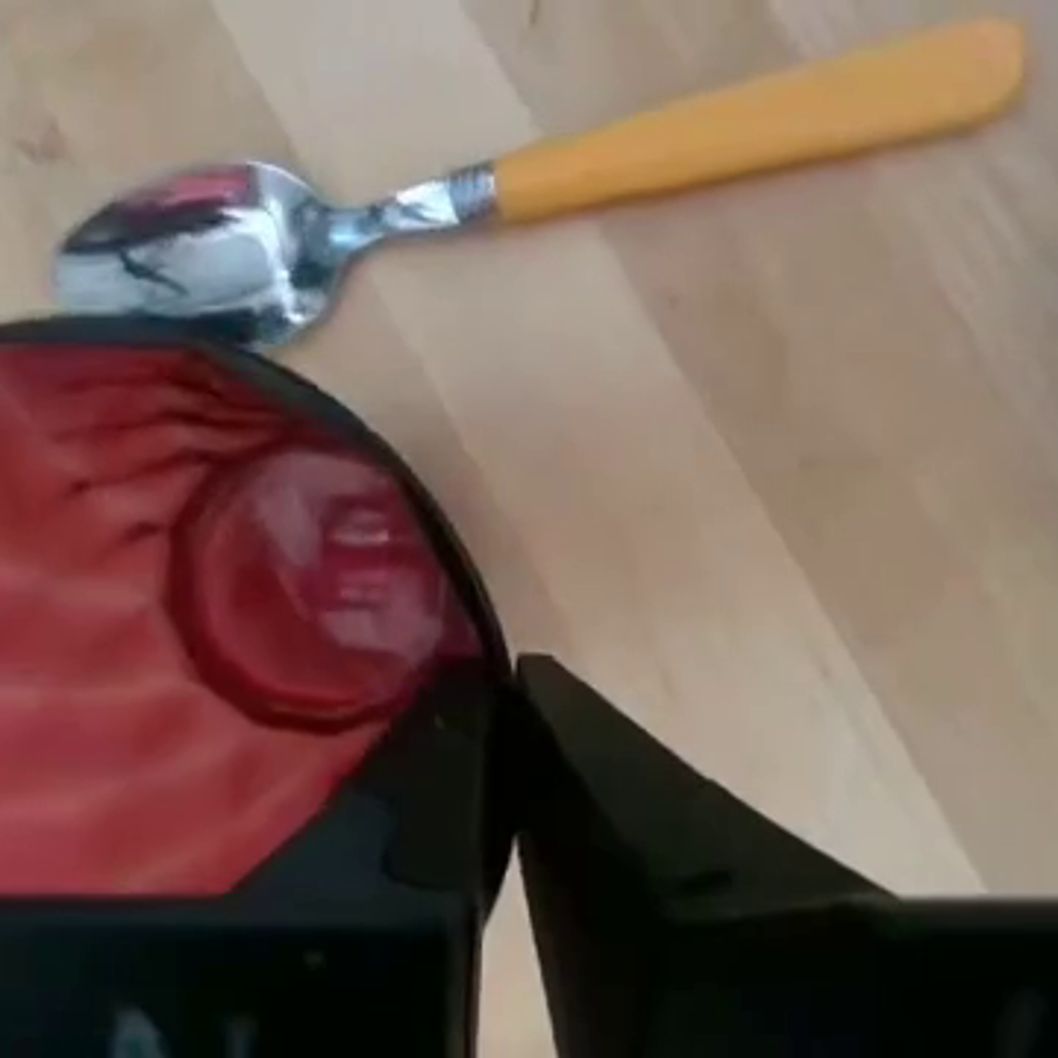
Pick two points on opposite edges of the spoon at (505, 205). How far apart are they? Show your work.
Real size ≈ 18.7 cm
Opposite edges: (57, 290), (999, 113)
Apparent size = √((999 − 57)² + (290 − 113)²) = 958 px
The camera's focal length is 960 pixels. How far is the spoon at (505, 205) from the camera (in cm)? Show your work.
Depth = focal length × real size ÷ apparent size = 960 × 18.7 ÷ 958 = 18.7 cm
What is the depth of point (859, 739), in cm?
19.2
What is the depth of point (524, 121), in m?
0.196
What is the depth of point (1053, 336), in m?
0.175
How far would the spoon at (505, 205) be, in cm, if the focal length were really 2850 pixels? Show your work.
Depth = focal length × real size ÷ apparent size = 2850 × 18.7 ÷ 958 = 55.6 cm
